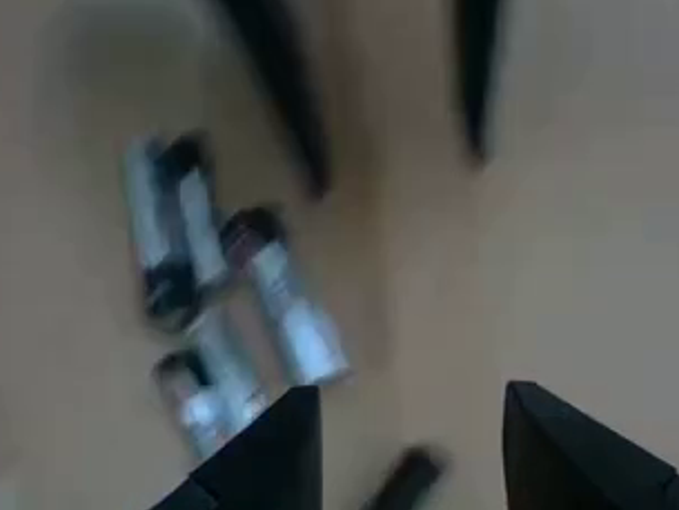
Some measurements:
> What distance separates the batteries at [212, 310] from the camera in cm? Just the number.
18.4
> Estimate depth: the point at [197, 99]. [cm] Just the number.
21.3
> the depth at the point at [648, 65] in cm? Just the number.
23.1
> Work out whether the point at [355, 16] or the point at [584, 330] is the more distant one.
point at [355, 16]
